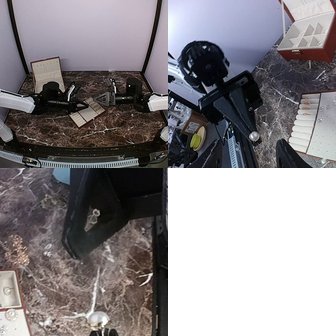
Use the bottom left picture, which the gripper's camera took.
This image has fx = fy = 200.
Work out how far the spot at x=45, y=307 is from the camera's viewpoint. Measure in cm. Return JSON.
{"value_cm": 28.3}
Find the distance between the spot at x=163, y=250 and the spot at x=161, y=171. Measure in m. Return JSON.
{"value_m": 0.376}
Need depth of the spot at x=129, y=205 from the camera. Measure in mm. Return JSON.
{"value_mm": 159}
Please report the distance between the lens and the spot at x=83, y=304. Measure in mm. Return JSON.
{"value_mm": 310}
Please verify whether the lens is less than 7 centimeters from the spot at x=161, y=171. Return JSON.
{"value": false}
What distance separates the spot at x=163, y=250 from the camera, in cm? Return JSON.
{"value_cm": 47.7}
